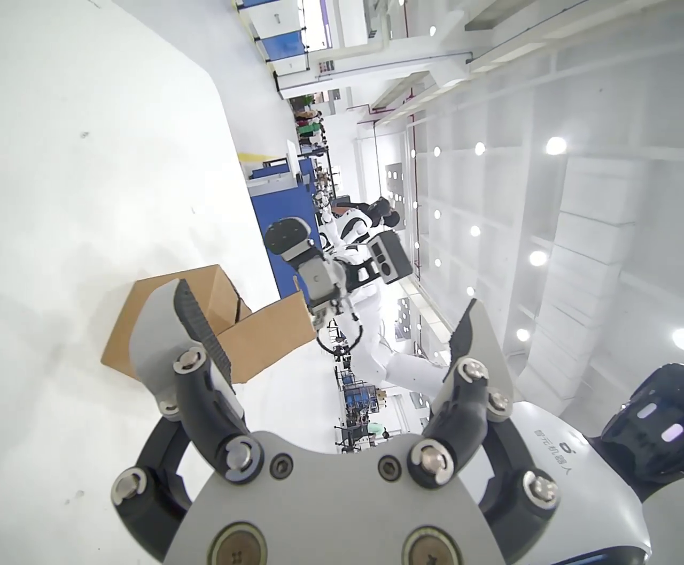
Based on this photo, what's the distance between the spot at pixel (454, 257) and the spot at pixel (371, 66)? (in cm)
approx 485.4 centimeters

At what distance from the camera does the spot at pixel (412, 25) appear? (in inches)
The spot at pixel (412, 25) sits about 217.6 inches away.

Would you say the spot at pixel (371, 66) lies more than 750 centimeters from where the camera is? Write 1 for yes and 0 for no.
0

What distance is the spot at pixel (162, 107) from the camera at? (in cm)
Close to 31.0 centimeters.

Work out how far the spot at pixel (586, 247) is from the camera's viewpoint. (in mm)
Roughly 3871 millimeters.

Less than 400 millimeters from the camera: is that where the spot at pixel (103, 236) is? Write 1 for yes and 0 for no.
1

